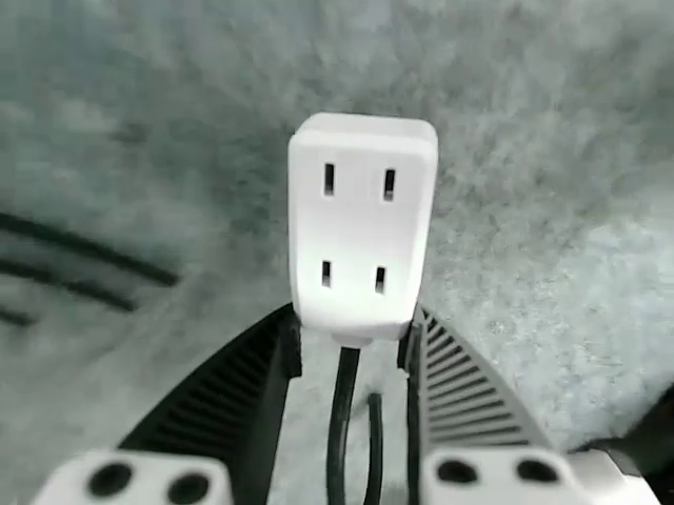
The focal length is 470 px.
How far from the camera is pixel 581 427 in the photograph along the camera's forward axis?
0.656 ft

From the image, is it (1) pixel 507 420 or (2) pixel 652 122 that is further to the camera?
(2) pixel 652 122

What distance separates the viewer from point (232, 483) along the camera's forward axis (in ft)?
0.250

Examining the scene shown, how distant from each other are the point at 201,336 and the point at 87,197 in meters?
0.057

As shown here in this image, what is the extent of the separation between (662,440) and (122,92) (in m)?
0.226

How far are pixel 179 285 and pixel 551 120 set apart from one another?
0.385 feet

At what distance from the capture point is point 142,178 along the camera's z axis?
0.422ft

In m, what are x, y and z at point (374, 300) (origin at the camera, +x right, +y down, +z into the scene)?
(0.009, 0.011, 0.115)

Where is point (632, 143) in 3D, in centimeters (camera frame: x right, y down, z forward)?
(8.2, -3.1, 13.3)

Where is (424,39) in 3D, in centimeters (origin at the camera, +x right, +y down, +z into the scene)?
(2.1, -5.2, 11.5)

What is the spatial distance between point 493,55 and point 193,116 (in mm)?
77

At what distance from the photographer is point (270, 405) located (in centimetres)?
10.1

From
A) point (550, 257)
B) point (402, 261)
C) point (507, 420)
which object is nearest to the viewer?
point (507, 420)

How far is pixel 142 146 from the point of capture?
124 millimetres

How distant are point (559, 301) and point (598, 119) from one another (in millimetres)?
63

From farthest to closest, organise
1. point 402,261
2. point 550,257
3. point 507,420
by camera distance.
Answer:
point 550,257 → point 402,261 → point 507,420

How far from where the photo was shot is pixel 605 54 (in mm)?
120

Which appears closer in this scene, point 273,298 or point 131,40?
point 131,40

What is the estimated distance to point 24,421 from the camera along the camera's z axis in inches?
6.75

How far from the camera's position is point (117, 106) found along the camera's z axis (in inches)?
4.66

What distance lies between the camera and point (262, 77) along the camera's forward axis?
11.7 cm

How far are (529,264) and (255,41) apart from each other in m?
0.105

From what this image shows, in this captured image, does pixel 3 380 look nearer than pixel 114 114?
No
